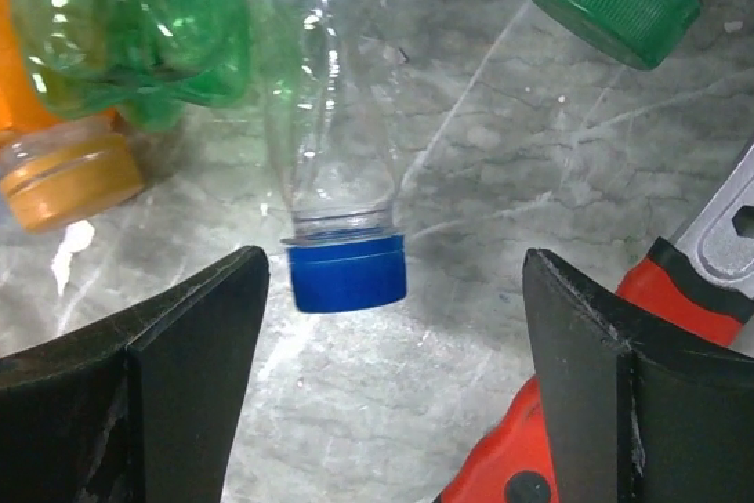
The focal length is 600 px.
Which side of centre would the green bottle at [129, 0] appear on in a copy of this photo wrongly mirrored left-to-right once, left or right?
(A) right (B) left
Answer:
(A) right
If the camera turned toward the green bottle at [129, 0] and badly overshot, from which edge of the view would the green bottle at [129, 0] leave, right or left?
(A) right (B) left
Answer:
(A) right
